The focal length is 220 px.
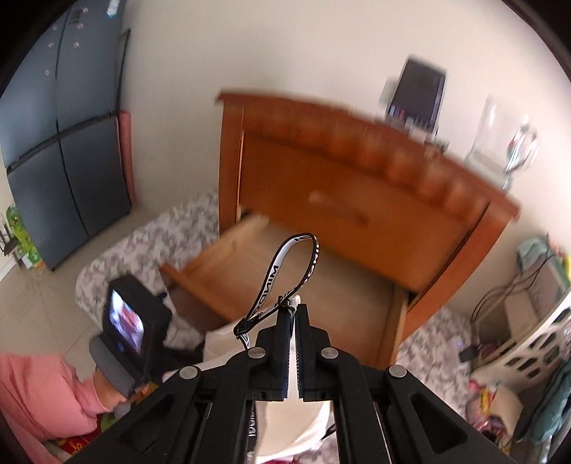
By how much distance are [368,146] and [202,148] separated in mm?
911

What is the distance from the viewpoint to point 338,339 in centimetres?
36.4

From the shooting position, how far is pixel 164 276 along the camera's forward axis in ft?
0.960

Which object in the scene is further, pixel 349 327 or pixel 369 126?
pixel 349 327

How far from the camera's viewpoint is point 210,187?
3.359 feet

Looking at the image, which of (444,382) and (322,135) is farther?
(444,382)

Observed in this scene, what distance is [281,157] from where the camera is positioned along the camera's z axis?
32.8 cm

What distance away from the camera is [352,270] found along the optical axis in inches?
19.49

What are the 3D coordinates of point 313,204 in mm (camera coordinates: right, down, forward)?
(39, -76, 349)

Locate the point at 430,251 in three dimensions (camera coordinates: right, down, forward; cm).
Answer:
(21.6, 0.1, 28.7)

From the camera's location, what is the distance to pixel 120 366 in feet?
0.527

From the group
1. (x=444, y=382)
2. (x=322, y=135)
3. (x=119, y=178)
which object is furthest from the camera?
(x=119, y=178)

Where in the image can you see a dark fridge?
(64, 171)

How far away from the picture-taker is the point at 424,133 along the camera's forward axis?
23.9 cm

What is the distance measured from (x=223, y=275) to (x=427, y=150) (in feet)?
1.311

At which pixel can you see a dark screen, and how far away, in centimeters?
(418, 92), 23.0 centimeters

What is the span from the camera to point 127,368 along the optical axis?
16.2 centimetres

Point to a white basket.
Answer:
(535, 343)

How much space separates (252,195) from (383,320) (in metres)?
0.363

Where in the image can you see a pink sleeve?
[39, 393]

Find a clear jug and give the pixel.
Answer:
(500,150)

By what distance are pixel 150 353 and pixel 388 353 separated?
0.331 meters
